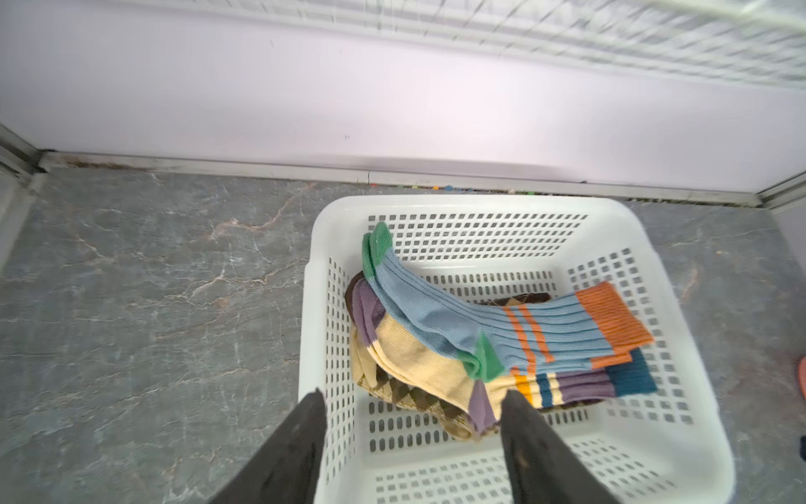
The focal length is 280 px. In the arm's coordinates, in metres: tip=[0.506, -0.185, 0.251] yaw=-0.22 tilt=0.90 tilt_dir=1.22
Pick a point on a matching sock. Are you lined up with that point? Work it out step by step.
Matching sock: at (580, 331)
Going straight down, the gripper lands at: (371, 393)
Gap right in the image ≈ 0.222 m
Gap up in the image ≈ 0.056 m
Image right, in the arm's axes = (cos(yaw), sin(yaw)) = (cos(-0.22), sin(-0.22)) = (0.976, -0.218)
Image up, in the arm's axes = (-sin(yaw), cos(yaw)) = (0.218, 0.976)
Move = gap right × image right + gap up × image up = 0.222 × (0.976, -0.218) + 0.056 × (0.218, 0.976) = (0.229, 0.006) m
Target = tip + move = (0.506, -0.185) + (0.229, 0.006) = (0.735, -0.179) m
Length of the move = √(0.229² + 0.006²) = 0.229 m
Lined up (within 0.02 m)? 0.229 ≥ 0.02, so no
